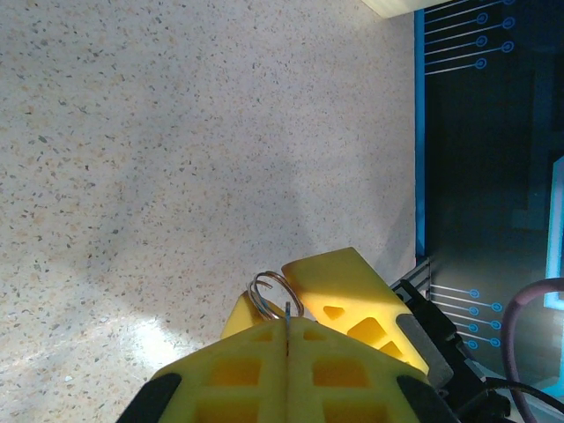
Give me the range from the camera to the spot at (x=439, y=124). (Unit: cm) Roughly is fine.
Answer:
It's roughly 66 cm from the lens.
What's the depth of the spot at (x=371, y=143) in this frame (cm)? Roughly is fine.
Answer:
About 51 cm.
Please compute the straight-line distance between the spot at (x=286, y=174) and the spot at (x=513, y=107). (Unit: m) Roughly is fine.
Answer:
0.45 m
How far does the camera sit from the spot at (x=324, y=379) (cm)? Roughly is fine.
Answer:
Somewhere near 7 cm.
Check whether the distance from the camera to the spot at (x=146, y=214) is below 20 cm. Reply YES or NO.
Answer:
NO
